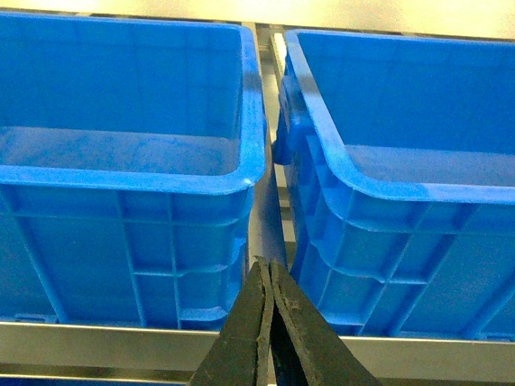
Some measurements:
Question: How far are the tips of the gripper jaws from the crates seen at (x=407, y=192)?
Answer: 13.1 cm in a straight line.

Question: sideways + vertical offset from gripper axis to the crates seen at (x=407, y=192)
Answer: You'd move 8.5 cm right and 2.9 cm down.

